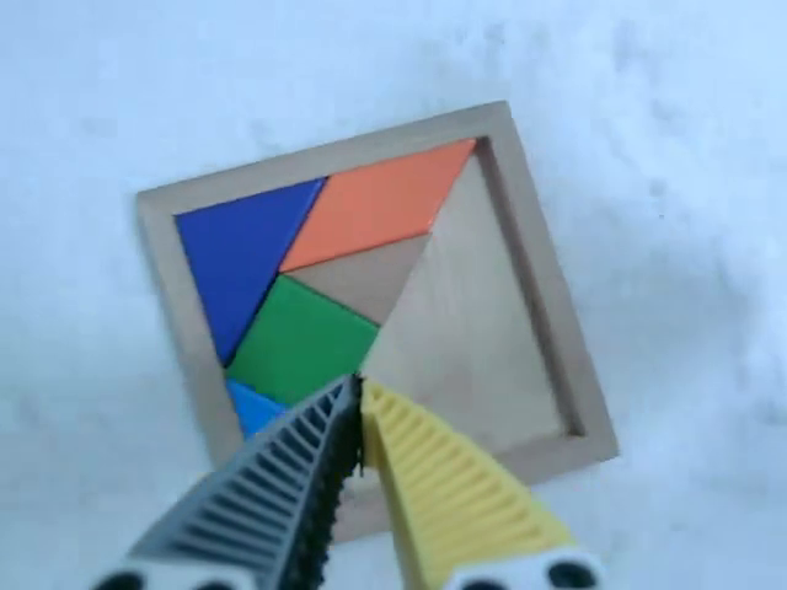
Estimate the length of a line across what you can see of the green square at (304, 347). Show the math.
Physical span: about 3.5 cm
Opposite edges: (276, 401), (330, 299)
Span in the image = sqrt((330 - 276)^2 + (401 - 299)^2) = 115 px
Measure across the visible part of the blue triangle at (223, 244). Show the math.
Physical span: about 3.4 cm
Opposite edges: (176, 219), (276, 272)
Span in the image = sqrt((276 - 176)^2 + (272 - 219)^2) = 113 px
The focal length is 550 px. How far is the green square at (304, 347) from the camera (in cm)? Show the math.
Distance from the camera = focal length * physical span / span in the image = 550 * 3.5 / 115 = 16.7 cm
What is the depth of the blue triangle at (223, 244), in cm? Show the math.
Distance from the camera = focal length * physical span / span in the image = 550 * 3.4 / 113 = 16.5 cm
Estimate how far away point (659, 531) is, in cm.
18.7
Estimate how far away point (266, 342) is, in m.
0.17
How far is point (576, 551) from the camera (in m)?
0.08
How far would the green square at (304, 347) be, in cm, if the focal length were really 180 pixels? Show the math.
Distance from the camera = focal length * physical span / span in the image = 180 * 3.5 / 115 = 5.5 cm
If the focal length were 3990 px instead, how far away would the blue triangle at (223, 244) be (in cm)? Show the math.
Distance from the camera = focal length * physical span / span in the image = 3990 * 3.4 / 113 = 120.1 cm
